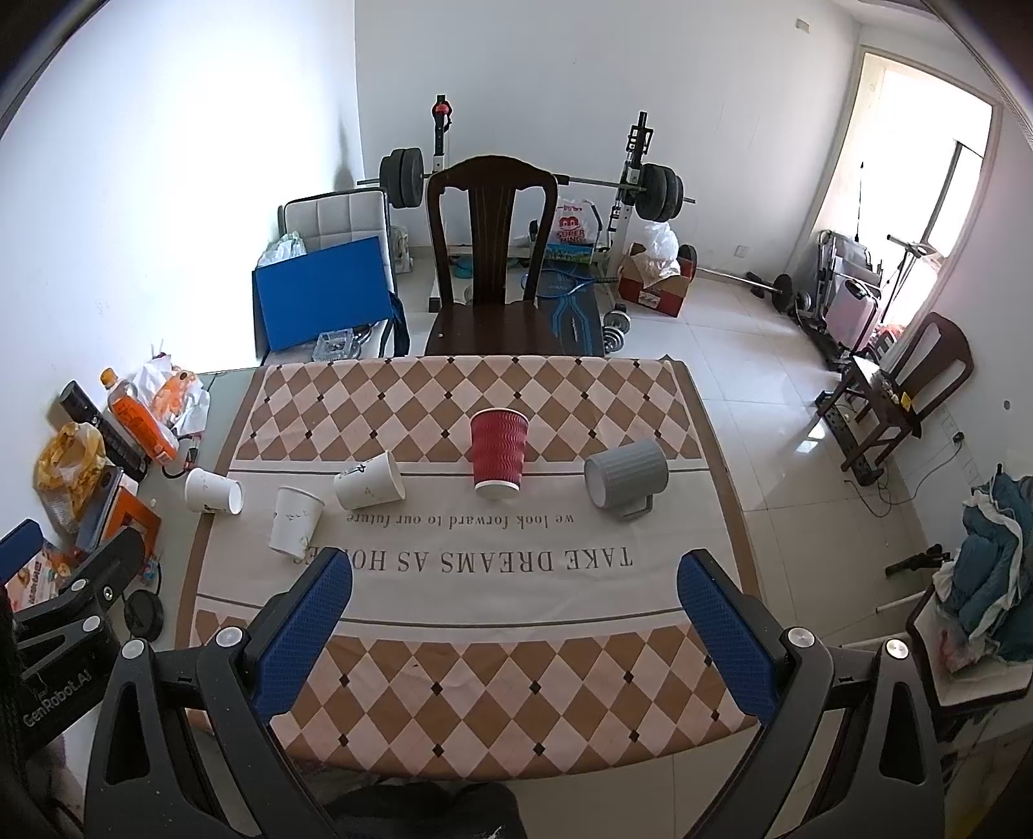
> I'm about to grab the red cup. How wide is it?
77 mm.
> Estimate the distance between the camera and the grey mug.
536 mm.
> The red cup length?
130 mm.
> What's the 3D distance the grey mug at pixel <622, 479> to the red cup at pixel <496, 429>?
190 mm.
